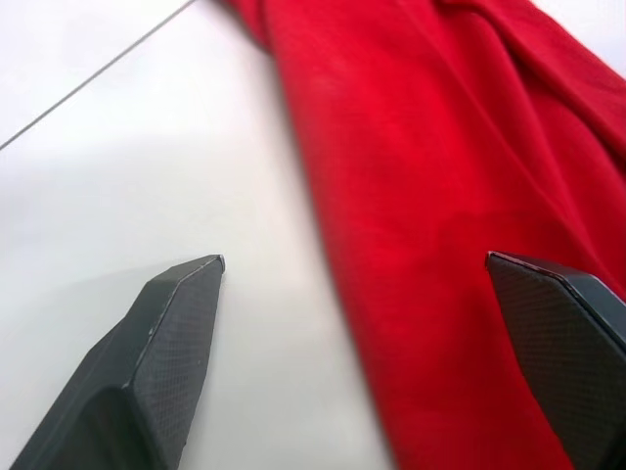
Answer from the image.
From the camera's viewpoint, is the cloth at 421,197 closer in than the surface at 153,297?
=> No.
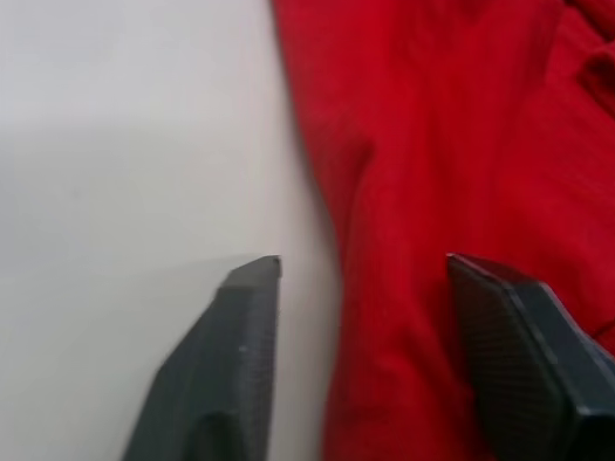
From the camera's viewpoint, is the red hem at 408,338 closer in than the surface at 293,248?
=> Yes.
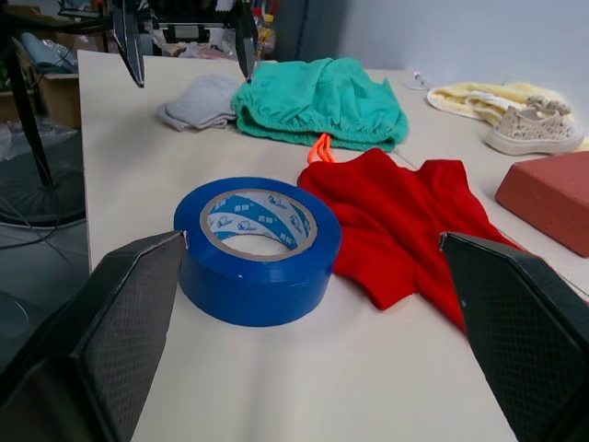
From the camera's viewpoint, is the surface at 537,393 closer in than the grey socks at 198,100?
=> Yes.
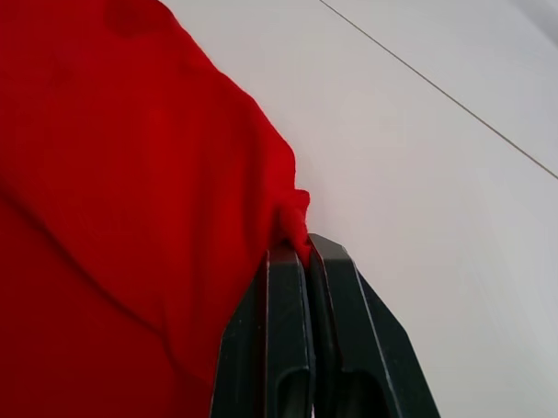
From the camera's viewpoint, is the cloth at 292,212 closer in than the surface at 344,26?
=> Yes.
